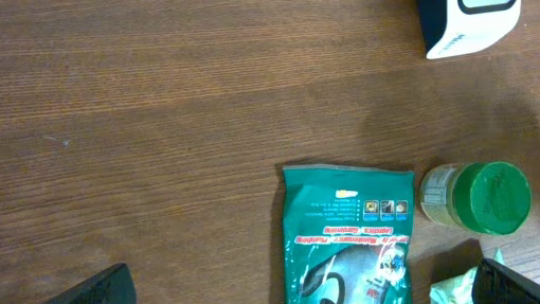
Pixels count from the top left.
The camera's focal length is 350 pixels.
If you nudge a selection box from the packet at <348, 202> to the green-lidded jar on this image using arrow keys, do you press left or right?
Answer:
Right.
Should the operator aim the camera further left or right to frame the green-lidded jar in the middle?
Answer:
Right.
